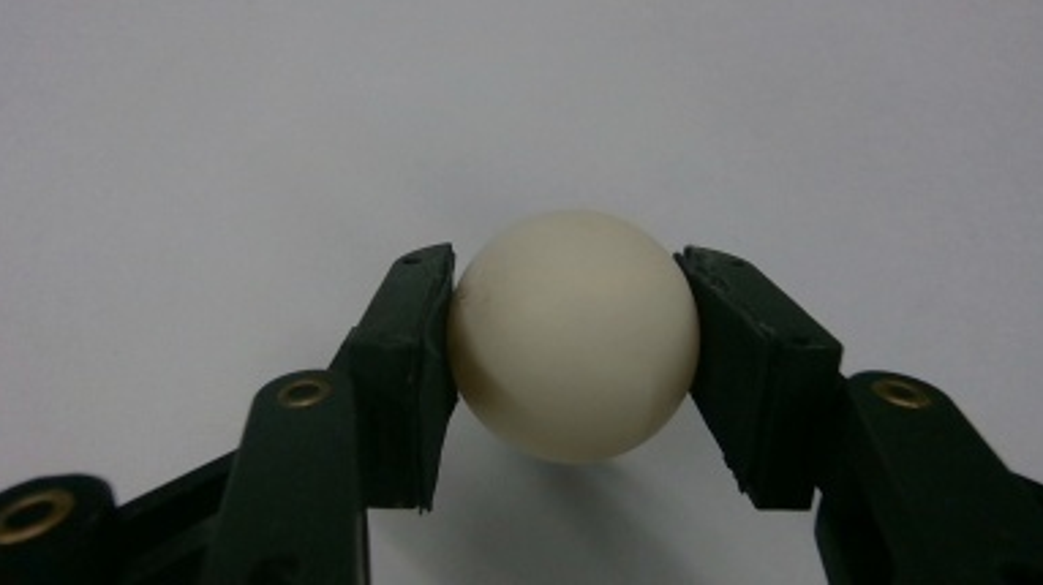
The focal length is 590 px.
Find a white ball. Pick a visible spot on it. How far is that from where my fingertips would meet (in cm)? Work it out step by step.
Where the fingertips would meet: pixel (566, 292), depth ≈ 11.2 cm
White ball: pixel (573, 336), depth ≈ 7.7 cm
Forward = object depth − fingertip depth = 7.7 − 11.2 = -3.5 cm
Right of the fingertips ≈ -0.2 cm
Down from the fingertips ≈ 0.4 cm
Distance = √(forward² + right² + down²) = √((-3.5)² + (-0.2)² + 0.4²) = 3.5 cm
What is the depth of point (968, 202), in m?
0.174
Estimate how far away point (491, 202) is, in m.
0.163
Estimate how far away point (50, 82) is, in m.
0.174
